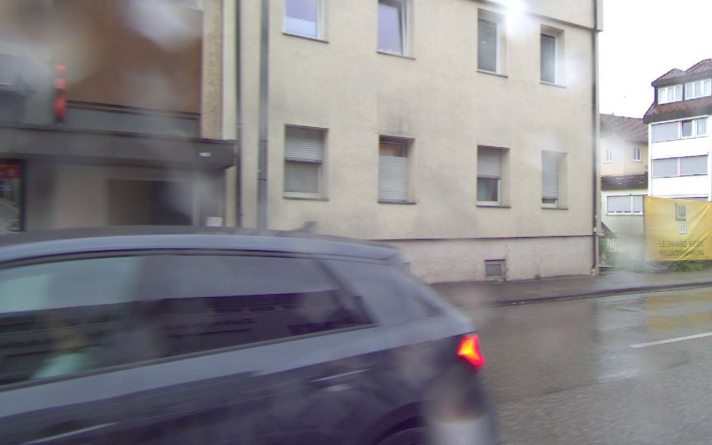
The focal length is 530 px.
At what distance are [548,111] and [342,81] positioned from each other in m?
5.36

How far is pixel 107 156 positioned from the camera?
8.10 m

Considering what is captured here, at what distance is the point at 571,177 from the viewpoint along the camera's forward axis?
12726 mm

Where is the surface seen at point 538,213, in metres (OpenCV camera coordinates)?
(4.37, -0.21, 12.29)

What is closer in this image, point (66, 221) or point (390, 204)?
point (66, 221)

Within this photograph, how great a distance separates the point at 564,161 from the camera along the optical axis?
1265 centimetres

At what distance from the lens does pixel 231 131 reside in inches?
374

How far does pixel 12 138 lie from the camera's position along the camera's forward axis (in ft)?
24.6

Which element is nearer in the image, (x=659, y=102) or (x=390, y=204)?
(x=390, y=204)

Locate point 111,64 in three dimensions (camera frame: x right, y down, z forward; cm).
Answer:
(-386, -244, 904)

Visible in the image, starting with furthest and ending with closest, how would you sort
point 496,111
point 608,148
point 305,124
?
point 608,148, point 496,111, point 305,124

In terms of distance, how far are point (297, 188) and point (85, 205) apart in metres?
3.45

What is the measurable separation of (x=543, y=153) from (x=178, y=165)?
8.36 meters

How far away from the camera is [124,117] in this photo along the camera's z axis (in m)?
9.18

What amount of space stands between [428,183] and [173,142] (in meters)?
5.06

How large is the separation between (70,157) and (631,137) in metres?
54.6

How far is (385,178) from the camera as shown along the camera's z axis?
1099 cm

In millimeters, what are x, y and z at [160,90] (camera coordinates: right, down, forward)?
(-3208, -2123, 9285)

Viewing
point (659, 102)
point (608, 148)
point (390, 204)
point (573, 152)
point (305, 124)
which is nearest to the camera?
point (305, 124)

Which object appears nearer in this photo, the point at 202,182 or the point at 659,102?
the point at 202,182

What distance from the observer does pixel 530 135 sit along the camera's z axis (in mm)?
12183

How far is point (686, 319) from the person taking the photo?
1501cm

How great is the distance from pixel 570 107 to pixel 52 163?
10835 mm
